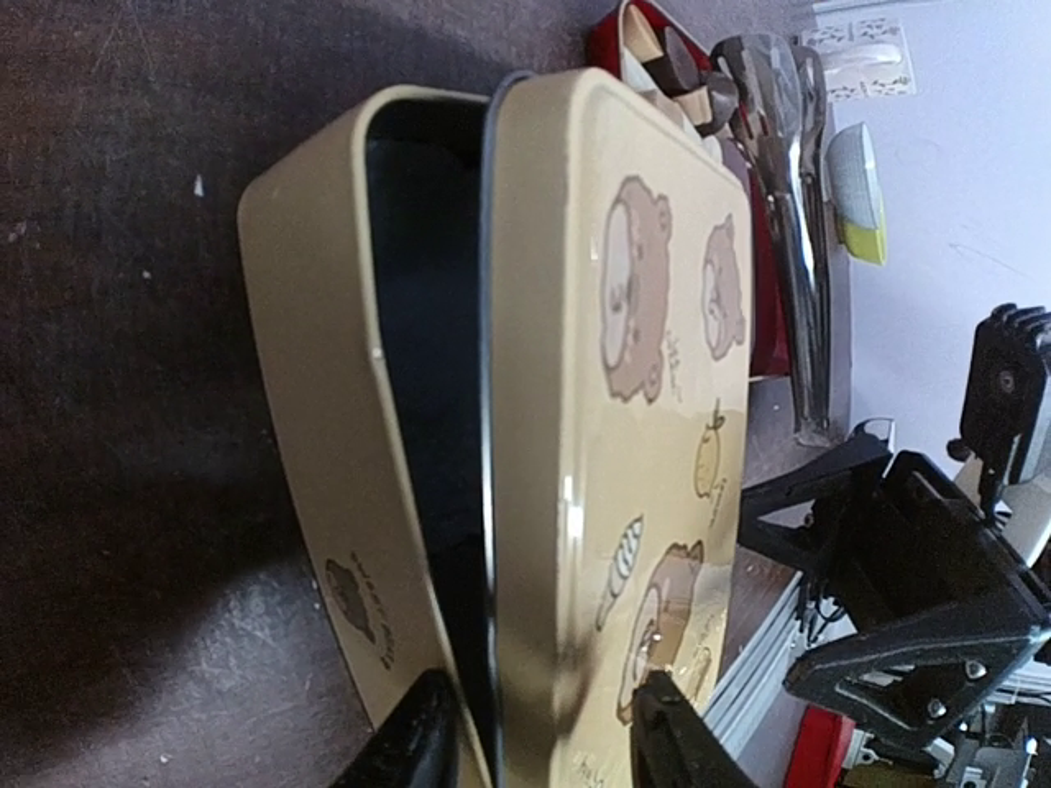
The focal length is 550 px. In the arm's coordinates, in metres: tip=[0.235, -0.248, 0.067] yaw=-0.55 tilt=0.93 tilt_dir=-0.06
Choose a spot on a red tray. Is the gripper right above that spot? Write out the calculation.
Red tray: at (606, 48)
Going straight down, the gripper lands at: (545, 697)
Offset right in the image ≈ 0.084 m
Offset up in the image ≈ 0.188 m
Image right, in the arm's axes = (cos(yaw), sin(yaw)) = (cos(-0.55), sin(-0.55)) = (0.853, -0.523)
Image up, in the arm's axes = (-sin(yaw), cos(yaw)) = (0.523, 0.853)
Move = offset right × image right + offset up × image up = 0.084 × (0.853, -0.523) + 0.188 × (0.523, 0.853) = (0.170, 0.116) m
New position = tip + move = (0.235, -0.248) + (0.170, 0.116) = (0.405, -0.132) m
Distance to move = √(0.170² + 0.116²) = 0.206 m
Lined up (within 0.02 m)? 0.206 ≥ 0.02, so no
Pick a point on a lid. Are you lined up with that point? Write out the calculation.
Lid: at (656, 329)
Going straight down, the gripper lands at: (545, 697)
Offset right in the image ≈ 0.021 m
Offset up in the image ≈ 0.068 m
Image right, in the arm's axes = (cos(yaw), sin(yaw)) = (cos(-0.55), sin(-0.55)) = (0.853, -0.523)
Image up, in the arm's axes = (-sin(yaw), cos(yaw)) = (0.523, 0.853)
Move = offset right × image right + offset up × image up = 0.021 × (0.853, -0.523) + 0.068 × (0.523, 0.853) = (0.053, 0.047) m
New position = tip + move = (0.235, -0.248) + (0.053, 0.047) = (0.288, -0.201) m
Distance to move = √(0.053² + 0.047²) = 0.071 m
Lined up (within 0.02 m)? 0.071 ≥ 0.02, so no
